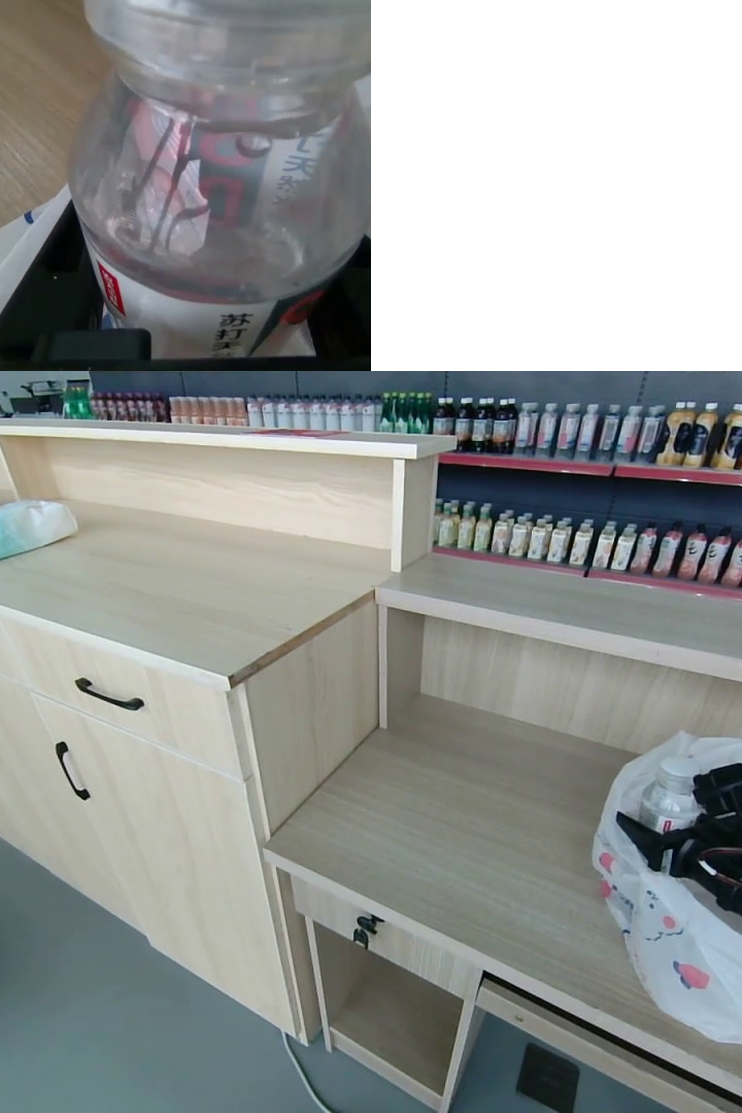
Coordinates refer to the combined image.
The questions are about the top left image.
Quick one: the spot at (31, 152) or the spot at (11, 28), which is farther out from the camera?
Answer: spot at (11, 28)
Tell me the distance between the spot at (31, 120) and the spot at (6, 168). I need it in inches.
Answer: 1.7
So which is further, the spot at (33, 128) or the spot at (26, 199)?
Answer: spot at (33, 128)
